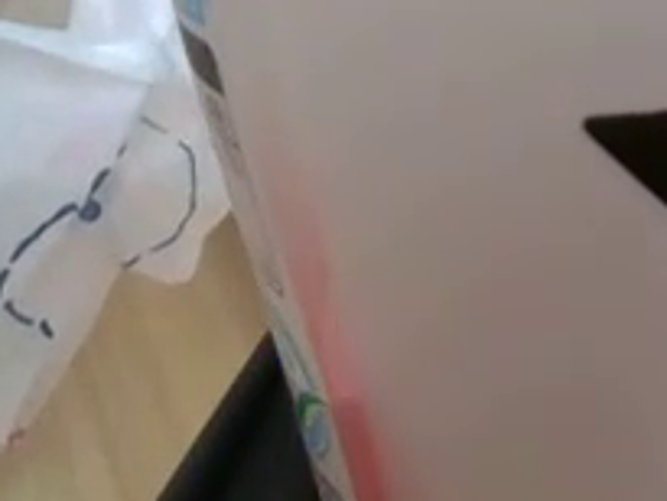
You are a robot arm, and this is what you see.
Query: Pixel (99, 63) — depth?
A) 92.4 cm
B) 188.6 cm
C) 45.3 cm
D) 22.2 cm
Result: D
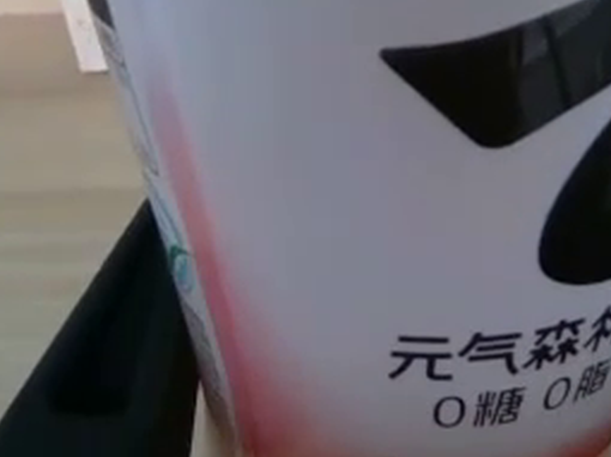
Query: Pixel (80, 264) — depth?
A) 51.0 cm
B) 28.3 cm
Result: B
